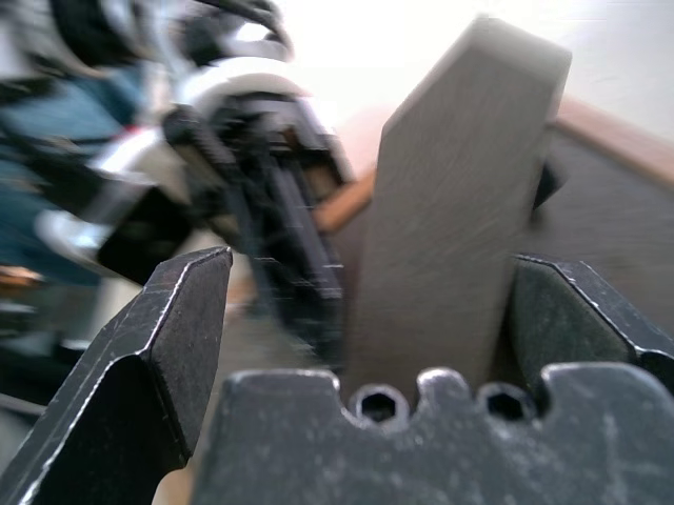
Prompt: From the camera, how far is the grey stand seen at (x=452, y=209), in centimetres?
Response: 9.1 cm.

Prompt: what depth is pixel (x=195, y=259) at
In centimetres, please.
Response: 8.4 cm.

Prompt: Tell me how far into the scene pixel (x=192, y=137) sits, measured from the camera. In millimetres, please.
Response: 128 mm.

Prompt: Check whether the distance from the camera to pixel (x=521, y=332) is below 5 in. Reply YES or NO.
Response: YES.

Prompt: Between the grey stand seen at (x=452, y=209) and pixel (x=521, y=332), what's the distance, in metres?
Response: 0.031 m.

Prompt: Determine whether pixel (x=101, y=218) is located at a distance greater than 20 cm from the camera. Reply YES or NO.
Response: NO.

